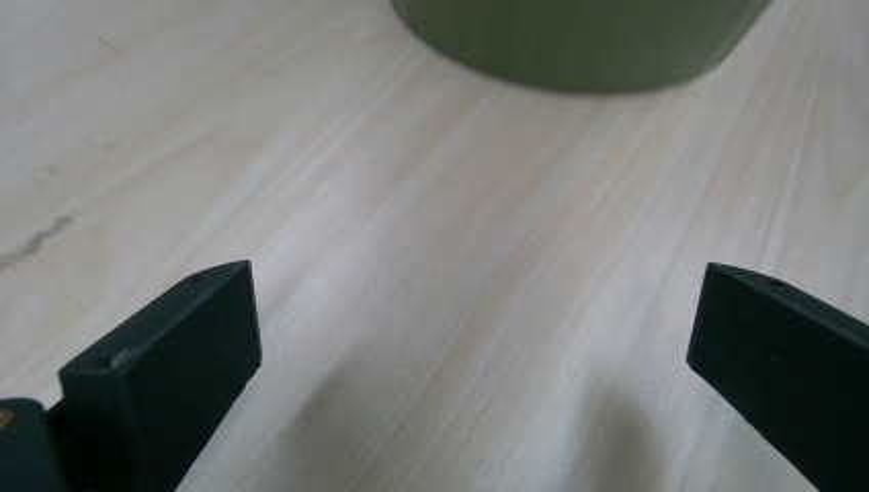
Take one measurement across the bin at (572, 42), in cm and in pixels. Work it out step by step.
Real span ≈ 11.4 cm
Edge pixels: (431, 47), (734, 47)
Span in pixels = 734 − 431 = 303 px
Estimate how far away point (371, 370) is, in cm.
11.5
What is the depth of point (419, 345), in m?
0.119
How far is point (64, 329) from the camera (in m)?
0.121
